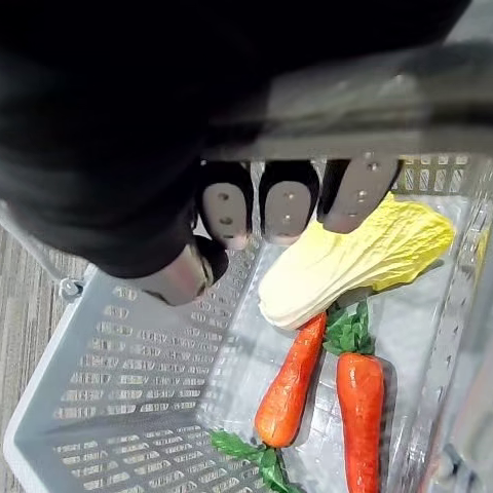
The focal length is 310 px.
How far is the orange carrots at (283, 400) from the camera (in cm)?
29.3
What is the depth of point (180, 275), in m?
0.09
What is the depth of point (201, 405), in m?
0.35
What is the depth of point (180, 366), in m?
0.33
